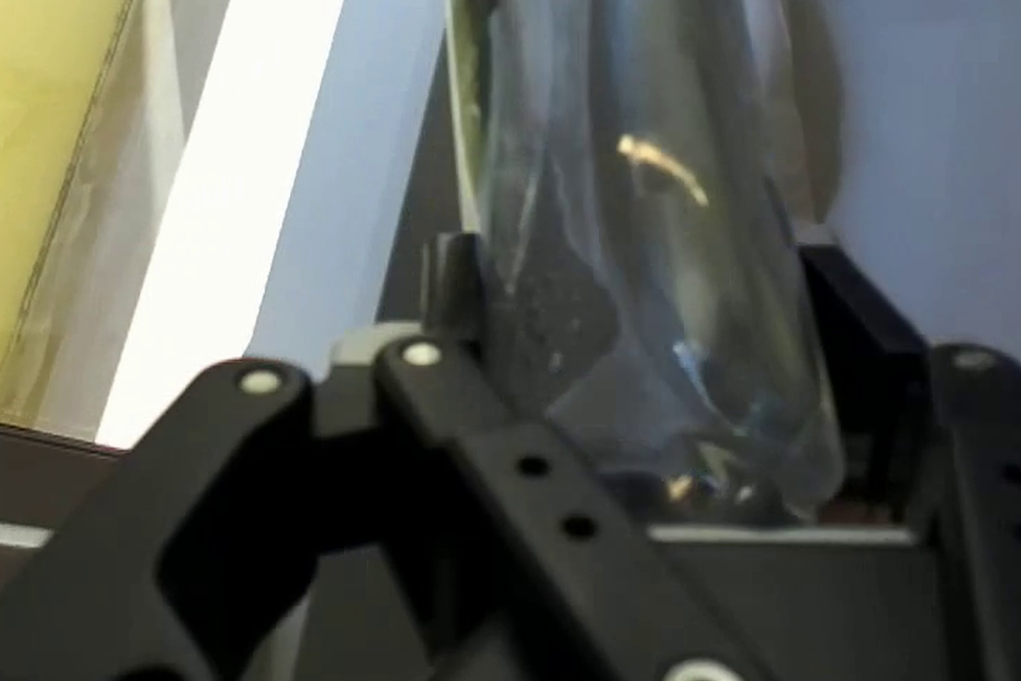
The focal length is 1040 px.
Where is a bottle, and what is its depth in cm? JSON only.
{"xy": [652, 344], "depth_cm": 14.7}
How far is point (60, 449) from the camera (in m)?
0.469
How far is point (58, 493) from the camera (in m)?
0.464
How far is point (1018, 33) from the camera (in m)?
0.397
